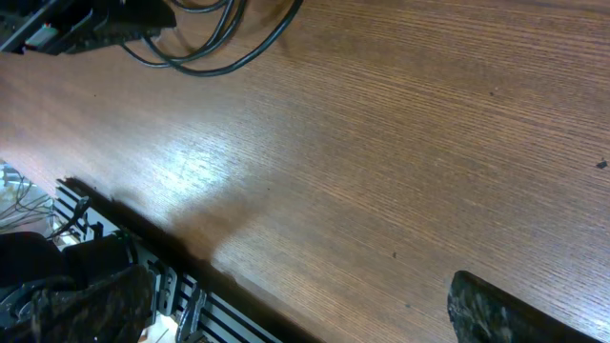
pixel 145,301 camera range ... 92 mm.
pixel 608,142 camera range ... 186 mm.
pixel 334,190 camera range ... 278 mm.
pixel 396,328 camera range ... 261 mm.
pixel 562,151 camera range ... 197 mm.
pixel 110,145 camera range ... 442 mm.
